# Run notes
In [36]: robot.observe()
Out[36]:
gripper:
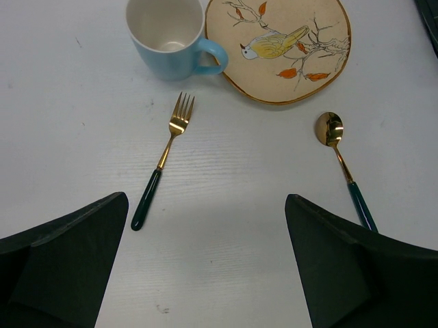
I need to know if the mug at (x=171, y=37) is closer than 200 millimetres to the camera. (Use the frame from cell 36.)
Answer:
no
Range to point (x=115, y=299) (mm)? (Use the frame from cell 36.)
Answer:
around 338 millimetres
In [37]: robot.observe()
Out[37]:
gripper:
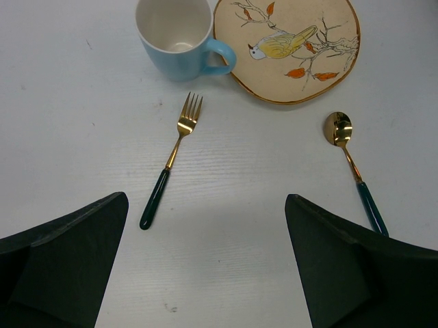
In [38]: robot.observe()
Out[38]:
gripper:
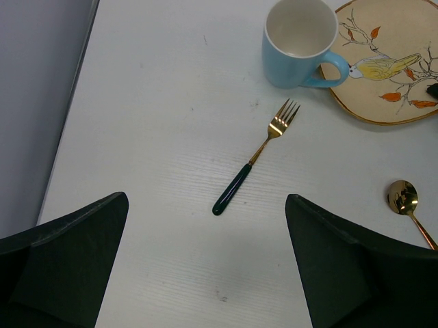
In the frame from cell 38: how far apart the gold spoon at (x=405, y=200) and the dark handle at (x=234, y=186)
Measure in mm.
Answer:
around 218 millimetres
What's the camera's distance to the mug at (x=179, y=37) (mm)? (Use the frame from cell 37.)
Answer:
around 359 millimetres
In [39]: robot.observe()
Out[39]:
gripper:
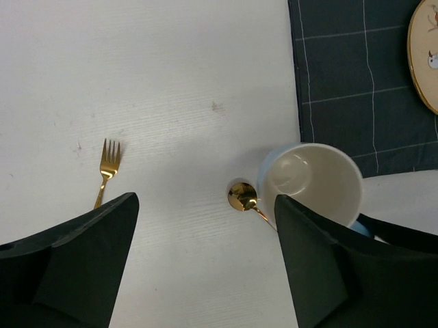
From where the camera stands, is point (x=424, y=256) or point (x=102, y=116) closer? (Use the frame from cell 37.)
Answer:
point (x=424, y=256)
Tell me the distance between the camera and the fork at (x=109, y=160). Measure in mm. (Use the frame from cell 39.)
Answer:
around 356 millimetres
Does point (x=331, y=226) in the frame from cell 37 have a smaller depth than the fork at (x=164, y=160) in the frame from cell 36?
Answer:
yes
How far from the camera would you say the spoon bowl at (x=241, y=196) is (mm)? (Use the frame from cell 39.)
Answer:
around 368 millimetres
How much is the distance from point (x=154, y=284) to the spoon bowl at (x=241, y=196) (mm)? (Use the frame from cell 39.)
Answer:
around 179 millimetres
